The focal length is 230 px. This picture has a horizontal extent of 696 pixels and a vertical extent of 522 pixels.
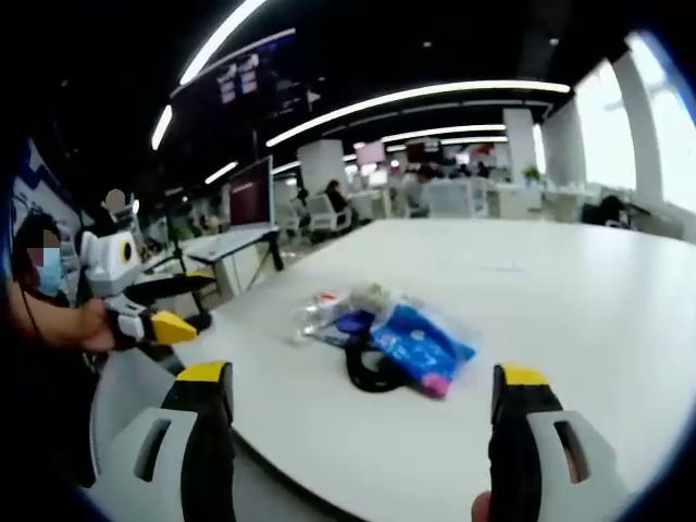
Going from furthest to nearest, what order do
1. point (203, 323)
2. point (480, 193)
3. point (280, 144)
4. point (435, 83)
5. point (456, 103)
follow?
point (280, 144)
point (456, 103)
point (435, 83)
point (480, 193)
point (203, 323)

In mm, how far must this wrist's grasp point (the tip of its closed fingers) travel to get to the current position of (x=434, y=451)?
157

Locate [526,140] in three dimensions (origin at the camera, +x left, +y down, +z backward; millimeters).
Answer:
(-3815, -2824, -3649)

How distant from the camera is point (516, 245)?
2.085ft

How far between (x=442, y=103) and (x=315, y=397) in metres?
5.70

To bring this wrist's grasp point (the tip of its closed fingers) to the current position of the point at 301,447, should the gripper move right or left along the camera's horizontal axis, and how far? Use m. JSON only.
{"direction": "left", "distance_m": 0.076}

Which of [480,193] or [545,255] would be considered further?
[480,193]

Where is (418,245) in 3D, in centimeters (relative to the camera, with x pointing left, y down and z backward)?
(-20.7, -6.8, -79.3)

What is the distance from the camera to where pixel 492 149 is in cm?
459.3

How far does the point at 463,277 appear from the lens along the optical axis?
509 millimetres

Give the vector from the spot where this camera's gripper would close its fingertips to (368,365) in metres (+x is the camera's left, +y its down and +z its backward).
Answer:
(-0.001, 0.088, -0.178)

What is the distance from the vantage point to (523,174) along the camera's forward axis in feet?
8.95

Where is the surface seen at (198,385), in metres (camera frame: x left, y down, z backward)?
(0.068, 0.051, -0.070)

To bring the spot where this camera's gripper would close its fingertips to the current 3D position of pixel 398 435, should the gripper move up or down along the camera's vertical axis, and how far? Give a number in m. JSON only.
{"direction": "down", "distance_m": 0.130}

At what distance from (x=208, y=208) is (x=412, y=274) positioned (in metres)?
5.17

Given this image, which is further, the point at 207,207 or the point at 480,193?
the point at 207,207

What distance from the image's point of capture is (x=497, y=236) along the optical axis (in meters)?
0.75

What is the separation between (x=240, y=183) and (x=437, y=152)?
9.970 feet

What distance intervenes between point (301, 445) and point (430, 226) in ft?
3.24

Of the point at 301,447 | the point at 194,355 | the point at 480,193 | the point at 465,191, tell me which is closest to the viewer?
the point at 301,447

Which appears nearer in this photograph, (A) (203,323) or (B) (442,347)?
(B) (442,347)

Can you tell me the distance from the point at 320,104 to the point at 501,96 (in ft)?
12.82

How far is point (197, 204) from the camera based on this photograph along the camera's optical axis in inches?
157.82

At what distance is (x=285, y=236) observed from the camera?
431.2cm

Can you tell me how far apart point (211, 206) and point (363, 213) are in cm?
340.5

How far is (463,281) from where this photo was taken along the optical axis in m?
0.49

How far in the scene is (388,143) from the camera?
526.8 centimetres
